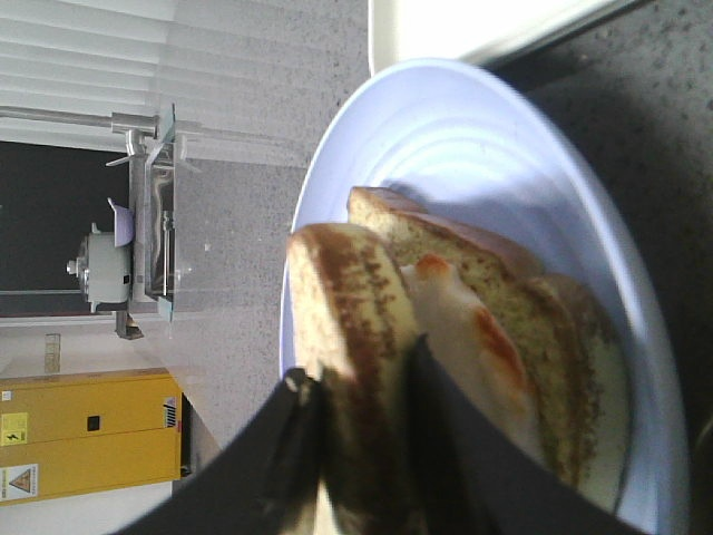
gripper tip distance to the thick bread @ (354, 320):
2.4 centimetres
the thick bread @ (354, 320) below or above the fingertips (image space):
above
